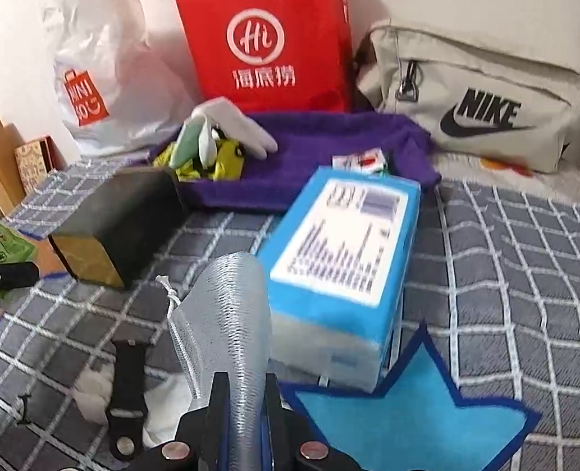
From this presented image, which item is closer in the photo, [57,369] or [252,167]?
[57,369]

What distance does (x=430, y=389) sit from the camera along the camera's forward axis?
0.613 feet

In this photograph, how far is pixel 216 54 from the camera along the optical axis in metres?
0.474

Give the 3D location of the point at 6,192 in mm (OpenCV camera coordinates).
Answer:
(-833, -173, 779)

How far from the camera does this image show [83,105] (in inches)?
18.42

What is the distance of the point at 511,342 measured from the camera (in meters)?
0.194

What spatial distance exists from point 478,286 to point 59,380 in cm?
33.4

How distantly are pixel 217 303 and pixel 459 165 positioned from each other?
16.00 inches

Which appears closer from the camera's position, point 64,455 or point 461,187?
point 64,455

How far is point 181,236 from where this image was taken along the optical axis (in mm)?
336

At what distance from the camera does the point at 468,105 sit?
39.7cm

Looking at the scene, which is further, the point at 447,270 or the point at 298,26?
the point at 298,26

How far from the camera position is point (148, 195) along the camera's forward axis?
0.979 ft

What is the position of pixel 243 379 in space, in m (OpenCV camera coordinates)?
(-0.014, 0.045, 0.101)

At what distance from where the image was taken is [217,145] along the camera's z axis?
39.2cm

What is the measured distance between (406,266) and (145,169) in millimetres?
267

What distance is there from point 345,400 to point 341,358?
0.032 meters
